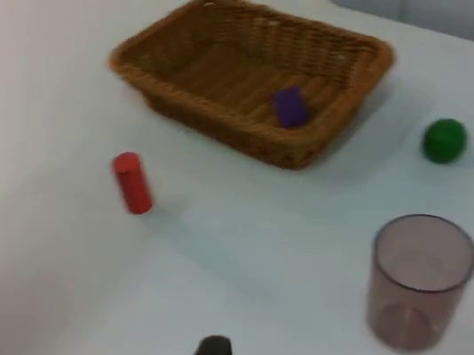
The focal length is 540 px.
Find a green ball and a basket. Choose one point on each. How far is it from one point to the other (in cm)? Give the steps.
Green ball: at (446, 138), depth: about 54.6 cm
Basket: at (209, 66), depth: about 70.7 cm
Gap across the image: about 27.9 cm
Depth gap = 70.7 - 54.6 = 16.1 cm
Straight-line distance = sqrt(gap across the image^2 + depth gap^2) = sqrt(27.9^2 + 16.1^2) = 32.2 cm
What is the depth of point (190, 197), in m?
0.56
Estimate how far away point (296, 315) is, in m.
0.46
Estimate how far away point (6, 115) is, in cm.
68.2
